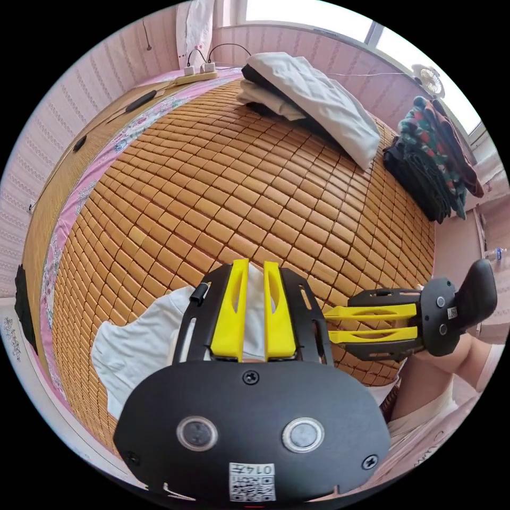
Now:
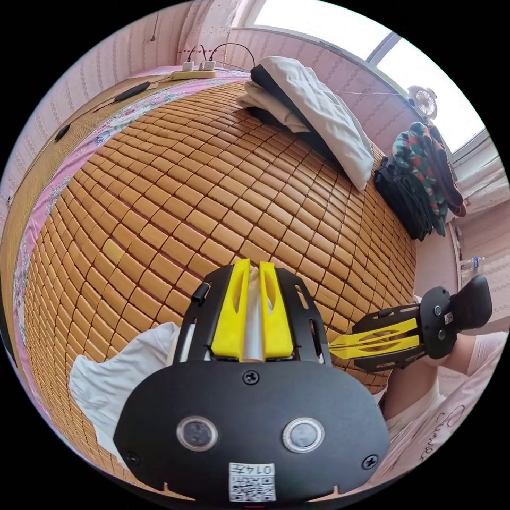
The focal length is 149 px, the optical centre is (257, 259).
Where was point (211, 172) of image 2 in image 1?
[215, 166]
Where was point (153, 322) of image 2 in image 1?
[167, 289]
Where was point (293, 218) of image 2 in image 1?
[291, 199]
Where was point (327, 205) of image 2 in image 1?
[327, 185]
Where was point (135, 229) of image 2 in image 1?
[154, 217]
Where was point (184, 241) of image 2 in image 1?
[192, 224]
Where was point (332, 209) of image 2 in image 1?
[333, 189]
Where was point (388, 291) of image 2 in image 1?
[400, 273]
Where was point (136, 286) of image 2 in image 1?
[155, 261]
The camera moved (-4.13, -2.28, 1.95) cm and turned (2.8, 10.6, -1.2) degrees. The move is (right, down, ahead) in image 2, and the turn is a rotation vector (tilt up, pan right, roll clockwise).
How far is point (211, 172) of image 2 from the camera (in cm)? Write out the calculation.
Match in image 1: (215, 166)
Lens distortion: too large to triangulate
Estimated depth: about 19.3 cm
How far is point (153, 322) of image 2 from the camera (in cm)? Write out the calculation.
Match in image 1: (167, 289)
Lens distortion: too large to triangulate
Estimated depth: about 13.5 cm
